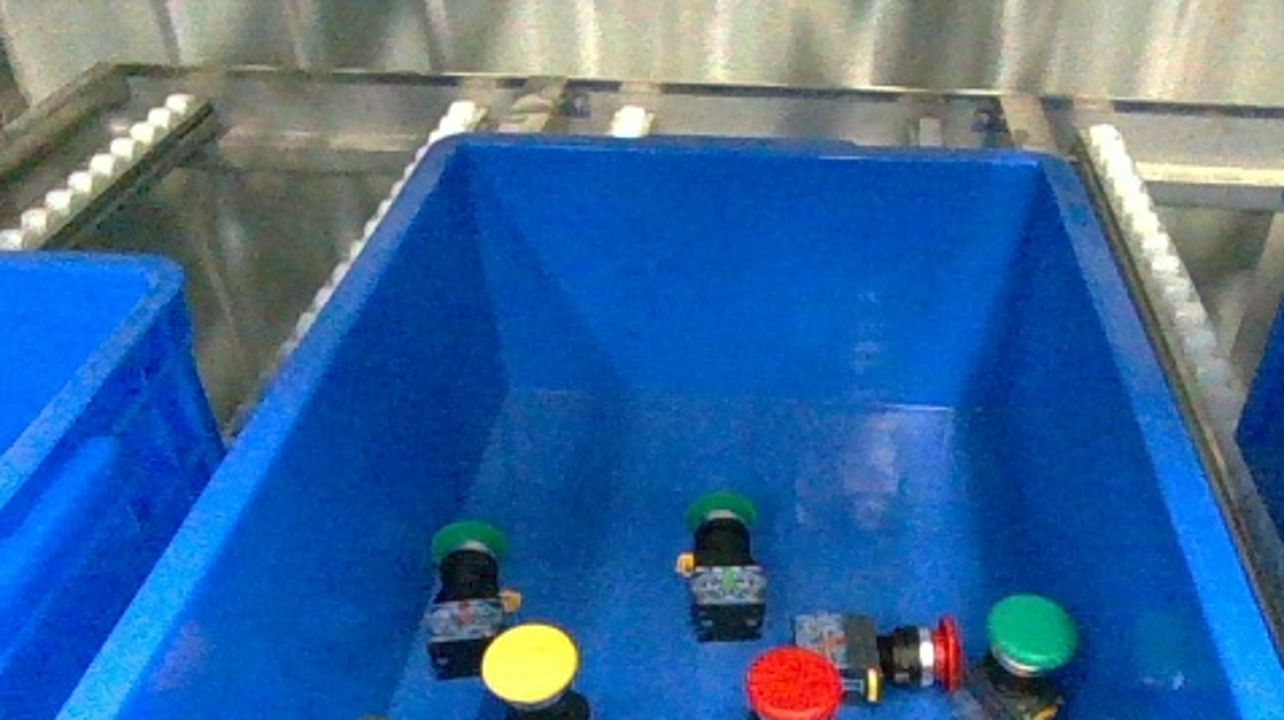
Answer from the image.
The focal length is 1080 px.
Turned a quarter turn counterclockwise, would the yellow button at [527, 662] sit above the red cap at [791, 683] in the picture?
no
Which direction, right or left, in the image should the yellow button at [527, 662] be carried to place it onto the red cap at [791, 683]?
right
